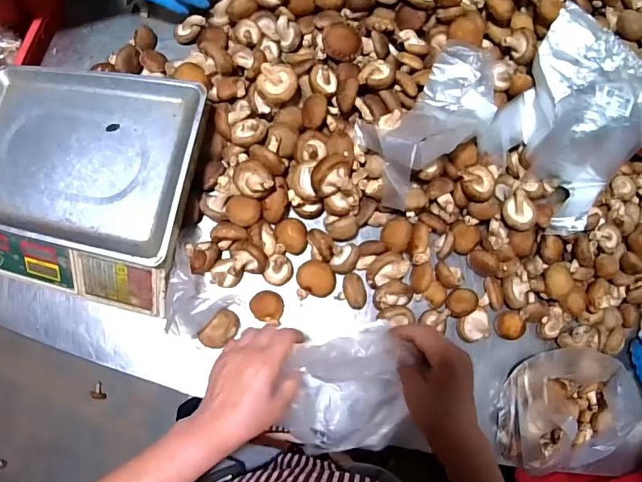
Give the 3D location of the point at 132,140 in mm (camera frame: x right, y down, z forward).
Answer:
(-243, -134, 575)

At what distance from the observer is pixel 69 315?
0.63 metres

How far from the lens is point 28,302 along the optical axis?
2.020 ft

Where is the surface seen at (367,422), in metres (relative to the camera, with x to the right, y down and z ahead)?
(0.059, 0.202, 0.509)

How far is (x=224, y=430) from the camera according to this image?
412mm

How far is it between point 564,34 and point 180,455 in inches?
28.55

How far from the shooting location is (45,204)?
1.777 ft

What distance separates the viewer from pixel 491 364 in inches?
26.68

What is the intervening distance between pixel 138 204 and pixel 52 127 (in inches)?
7.16

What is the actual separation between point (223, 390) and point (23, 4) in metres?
0.78

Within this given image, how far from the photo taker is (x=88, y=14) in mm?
762

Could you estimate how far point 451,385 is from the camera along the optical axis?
16.21 inches

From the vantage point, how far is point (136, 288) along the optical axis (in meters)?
0.59

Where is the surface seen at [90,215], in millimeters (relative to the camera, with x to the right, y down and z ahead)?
(-289, -33, 548)

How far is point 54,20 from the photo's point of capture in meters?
0.67
